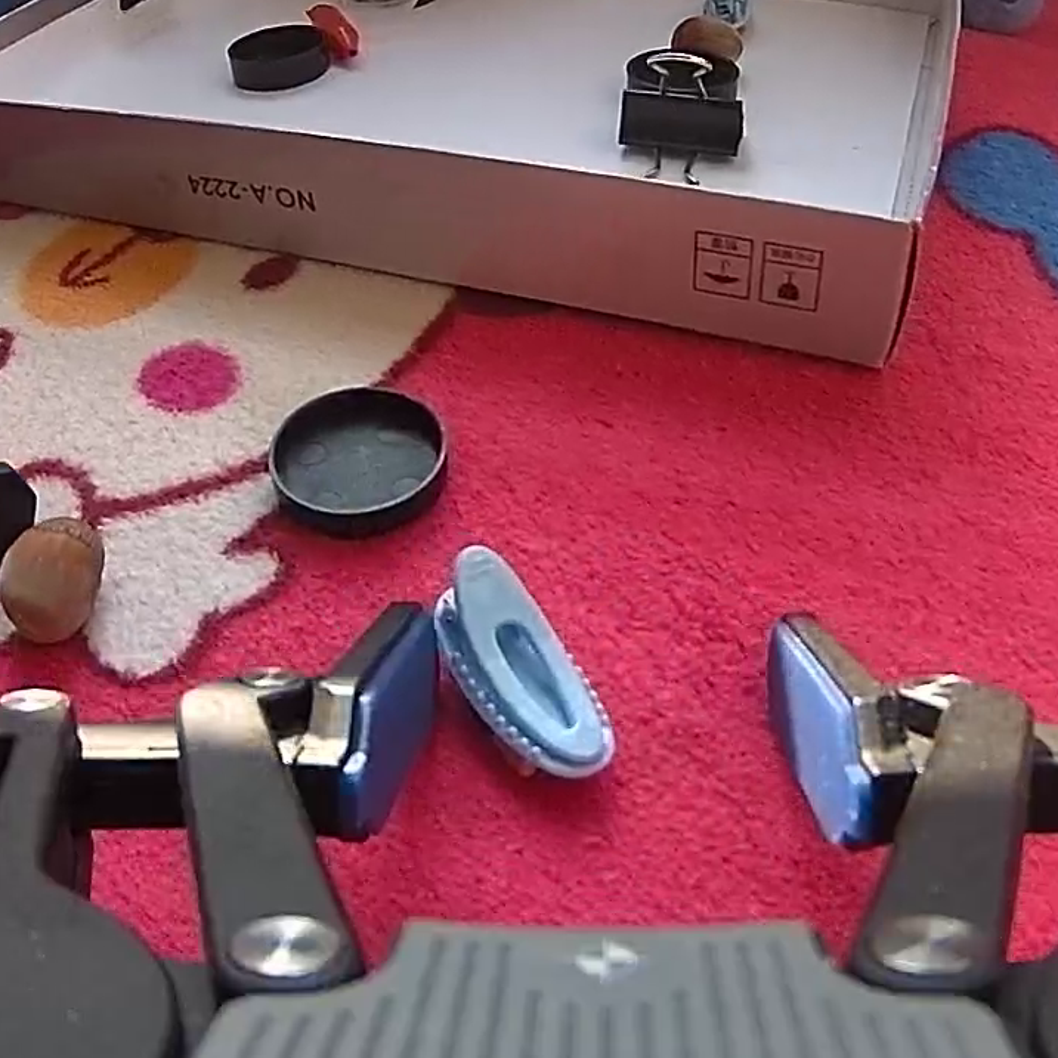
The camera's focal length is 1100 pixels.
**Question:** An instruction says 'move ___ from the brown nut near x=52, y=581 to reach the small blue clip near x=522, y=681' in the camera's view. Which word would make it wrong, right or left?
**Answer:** left

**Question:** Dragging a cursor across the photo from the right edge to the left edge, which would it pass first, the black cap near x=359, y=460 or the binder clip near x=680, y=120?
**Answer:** the binder clip

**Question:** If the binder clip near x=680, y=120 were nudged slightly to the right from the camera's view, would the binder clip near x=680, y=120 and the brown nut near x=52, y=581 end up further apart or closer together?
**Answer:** further apart

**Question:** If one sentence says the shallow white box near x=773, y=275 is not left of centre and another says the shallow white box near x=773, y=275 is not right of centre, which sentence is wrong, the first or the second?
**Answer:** the second

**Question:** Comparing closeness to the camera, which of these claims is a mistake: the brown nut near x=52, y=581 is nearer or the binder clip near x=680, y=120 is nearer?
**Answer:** the binder clip is nearer

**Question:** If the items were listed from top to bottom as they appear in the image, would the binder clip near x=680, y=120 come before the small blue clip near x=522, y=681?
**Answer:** yes

